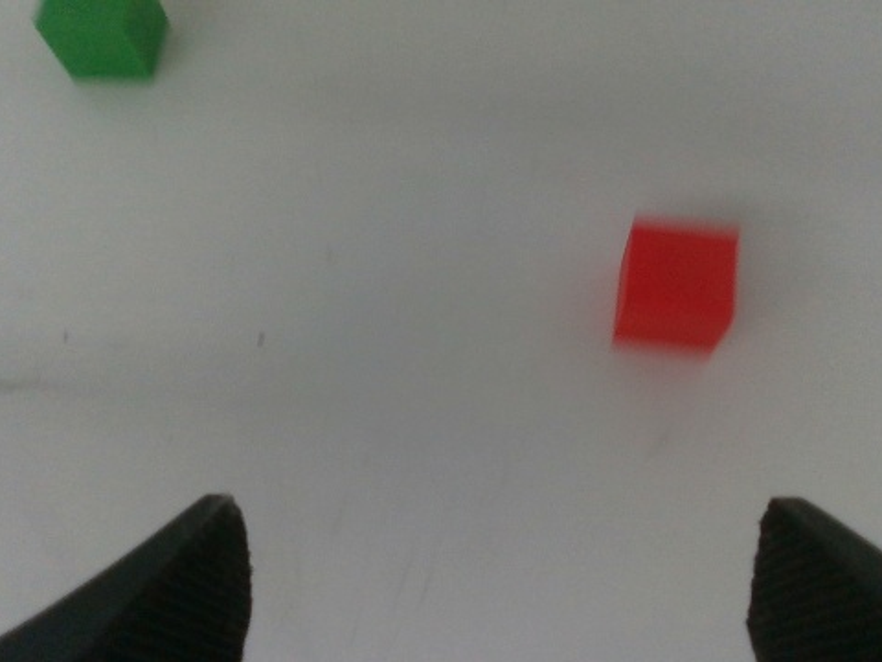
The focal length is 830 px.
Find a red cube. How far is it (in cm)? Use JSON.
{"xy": [677, 285], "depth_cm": 37.8}
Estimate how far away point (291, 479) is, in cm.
40.3
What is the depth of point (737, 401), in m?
0.404
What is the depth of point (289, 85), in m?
0.499
